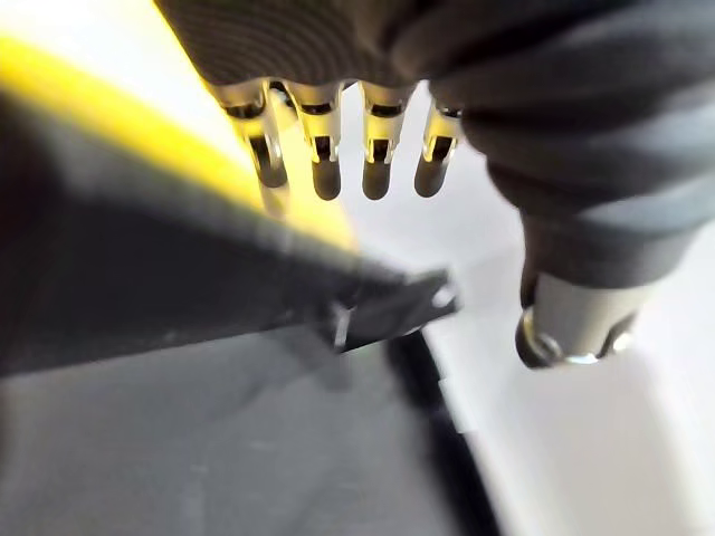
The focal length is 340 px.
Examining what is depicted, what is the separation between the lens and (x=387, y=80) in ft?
0.21

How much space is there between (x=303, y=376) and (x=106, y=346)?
6.8 centimetres

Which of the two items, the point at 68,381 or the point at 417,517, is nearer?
the point at 68,381

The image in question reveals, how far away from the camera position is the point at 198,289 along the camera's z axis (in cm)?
9.0

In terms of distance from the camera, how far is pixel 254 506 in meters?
0.10

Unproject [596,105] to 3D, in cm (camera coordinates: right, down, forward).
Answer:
(2.8, -2.1, 4.2)

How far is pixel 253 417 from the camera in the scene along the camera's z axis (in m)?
0.11

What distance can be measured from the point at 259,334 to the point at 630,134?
0.11m

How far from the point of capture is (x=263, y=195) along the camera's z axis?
11.4 cm

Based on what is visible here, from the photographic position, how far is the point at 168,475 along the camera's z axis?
0.265 feet

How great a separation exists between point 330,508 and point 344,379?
5.0 cm

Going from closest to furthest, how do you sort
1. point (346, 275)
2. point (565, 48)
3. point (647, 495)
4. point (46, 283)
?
1. point (565, 48)
2. point (46, 283)
3. point (346, 275)
4. point (647, 495)

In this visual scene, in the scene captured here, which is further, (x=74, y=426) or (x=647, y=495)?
(x=647, y=495)

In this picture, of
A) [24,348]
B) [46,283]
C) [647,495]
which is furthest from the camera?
[647,495]

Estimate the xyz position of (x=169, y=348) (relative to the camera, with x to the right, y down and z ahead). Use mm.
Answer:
(-54, 20, 92)

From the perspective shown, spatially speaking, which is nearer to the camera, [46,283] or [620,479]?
[46,283]

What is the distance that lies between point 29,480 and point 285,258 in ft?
0.29

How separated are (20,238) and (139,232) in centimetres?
1.9

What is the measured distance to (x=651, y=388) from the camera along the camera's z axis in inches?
16.59

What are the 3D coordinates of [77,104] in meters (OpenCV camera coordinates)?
(-0.063, -0.038, 0.074)

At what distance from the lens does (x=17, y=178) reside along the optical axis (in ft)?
0.21

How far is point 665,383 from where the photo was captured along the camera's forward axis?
1.382ft

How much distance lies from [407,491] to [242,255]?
0.441 ft
